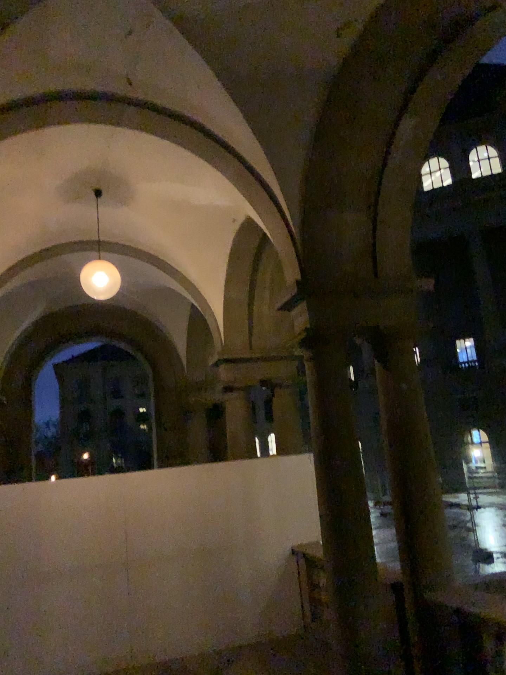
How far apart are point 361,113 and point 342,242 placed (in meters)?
1.05

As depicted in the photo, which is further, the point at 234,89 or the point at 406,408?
the point at 406,408

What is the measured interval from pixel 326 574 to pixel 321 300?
7.08 feet

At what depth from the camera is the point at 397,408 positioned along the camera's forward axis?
15.7ft

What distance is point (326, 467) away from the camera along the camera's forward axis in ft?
14.5

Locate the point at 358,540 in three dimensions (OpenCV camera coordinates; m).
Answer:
(0.82, 1.62, 4.33)

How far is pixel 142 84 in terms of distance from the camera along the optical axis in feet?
14.5

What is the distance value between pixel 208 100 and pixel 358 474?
3204mm

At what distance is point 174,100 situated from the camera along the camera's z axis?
14.9 ft

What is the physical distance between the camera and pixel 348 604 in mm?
4227

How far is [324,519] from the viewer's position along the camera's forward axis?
14.2ft

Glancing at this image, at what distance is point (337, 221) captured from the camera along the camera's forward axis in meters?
4.84

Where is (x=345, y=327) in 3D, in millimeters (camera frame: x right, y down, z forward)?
(786, -27, 4723)

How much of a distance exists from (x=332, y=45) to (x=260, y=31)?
1.62 feet

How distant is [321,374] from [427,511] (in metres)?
1.38

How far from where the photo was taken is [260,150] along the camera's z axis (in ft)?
15.1

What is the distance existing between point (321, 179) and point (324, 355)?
147cm

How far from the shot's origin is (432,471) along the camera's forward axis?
15.2ft

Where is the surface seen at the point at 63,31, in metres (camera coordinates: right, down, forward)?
(-1.28, -2.02, 3.80)
